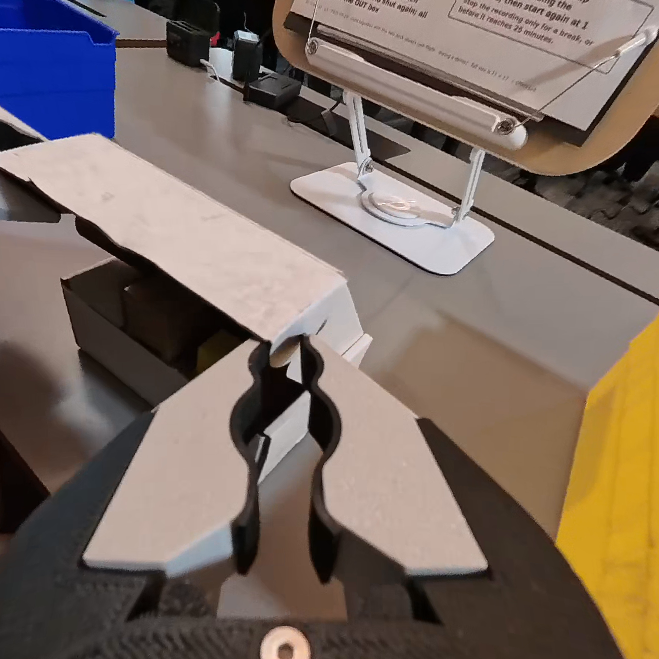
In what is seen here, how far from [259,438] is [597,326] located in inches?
16.01

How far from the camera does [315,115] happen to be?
28.89 inches

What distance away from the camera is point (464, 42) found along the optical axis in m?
0.36

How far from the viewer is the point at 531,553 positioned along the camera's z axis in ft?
0.22

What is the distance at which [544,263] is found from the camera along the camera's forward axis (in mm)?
531

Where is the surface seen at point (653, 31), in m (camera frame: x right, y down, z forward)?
(0.207, -0.189, 0.314)

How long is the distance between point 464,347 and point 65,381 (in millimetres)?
307

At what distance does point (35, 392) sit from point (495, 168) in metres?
3.51

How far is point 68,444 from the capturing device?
20.4 cm

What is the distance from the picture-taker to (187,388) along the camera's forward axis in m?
0.10

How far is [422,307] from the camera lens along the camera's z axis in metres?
0.39

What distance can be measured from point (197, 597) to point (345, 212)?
0.47m

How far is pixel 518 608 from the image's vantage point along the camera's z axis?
57mm

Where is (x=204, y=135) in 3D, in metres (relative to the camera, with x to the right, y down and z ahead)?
(-0.173, -0.254, 0.563)

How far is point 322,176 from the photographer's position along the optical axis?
55.2 centimetres

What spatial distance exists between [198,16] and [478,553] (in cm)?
97.5

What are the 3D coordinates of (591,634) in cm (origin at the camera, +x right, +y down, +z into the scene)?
(3.5, 4.2, 5.5)

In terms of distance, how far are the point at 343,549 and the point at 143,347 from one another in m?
0.17
